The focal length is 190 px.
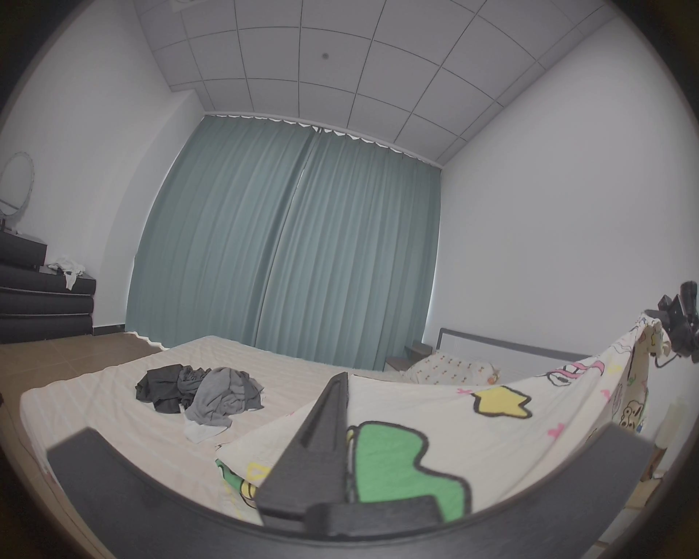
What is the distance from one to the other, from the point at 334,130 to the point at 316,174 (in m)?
0.739

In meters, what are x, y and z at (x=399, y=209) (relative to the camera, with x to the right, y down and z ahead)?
(0.567, -0.781, 1.993)

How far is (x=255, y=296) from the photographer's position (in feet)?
5.303

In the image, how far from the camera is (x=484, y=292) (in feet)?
4.077

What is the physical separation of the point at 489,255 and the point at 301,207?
1734 mm

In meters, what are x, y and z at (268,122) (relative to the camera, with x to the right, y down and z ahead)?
(-1.005, -1.948, 1.811)

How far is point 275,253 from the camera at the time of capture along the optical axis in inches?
67.01

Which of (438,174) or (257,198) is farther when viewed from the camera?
(438,174)

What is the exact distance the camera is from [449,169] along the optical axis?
199.9cm

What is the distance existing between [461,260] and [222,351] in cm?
208.0

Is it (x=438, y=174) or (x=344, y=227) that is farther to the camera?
(x=438, y=174)

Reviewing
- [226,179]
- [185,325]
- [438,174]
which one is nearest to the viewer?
[185,325]

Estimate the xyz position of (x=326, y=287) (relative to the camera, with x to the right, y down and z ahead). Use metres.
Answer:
(-0.217, 0.075, 1.767)

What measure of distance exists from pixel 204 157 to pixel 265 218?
4.034 ft

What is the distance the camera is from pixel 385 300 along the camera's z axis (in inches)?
73.55

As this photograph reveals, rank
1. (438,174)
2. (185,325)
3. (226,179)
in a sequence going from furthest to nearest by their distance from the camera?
1. (438,174)
2. (226,179)
3. (185,325)

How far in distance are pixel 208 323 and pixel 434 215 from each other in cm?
270.4

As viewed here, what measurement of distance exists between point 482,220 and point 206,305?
2.618 meters

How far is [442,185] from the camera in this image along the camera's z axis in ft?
6.935

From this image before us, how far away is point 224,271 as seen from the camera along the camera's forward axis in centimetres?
158.8

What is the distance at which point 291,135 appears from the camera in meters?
1.844

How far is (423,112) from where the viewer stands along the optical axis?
4.775 ft
